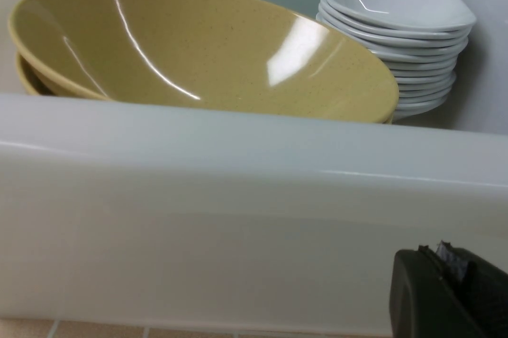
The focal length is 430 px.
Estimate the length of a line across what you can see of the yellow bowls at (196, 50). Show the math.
Actual span ≈ 22.1 cm
Edges: (11, 35), (386, 66)
Span in the image = sqrt((386 - 11)^2 + (66 - 35)^2) = 376 px
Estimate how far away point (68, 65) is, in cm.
26.5
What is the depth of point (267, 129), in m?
0.133
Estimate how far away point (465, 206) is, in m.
0.132
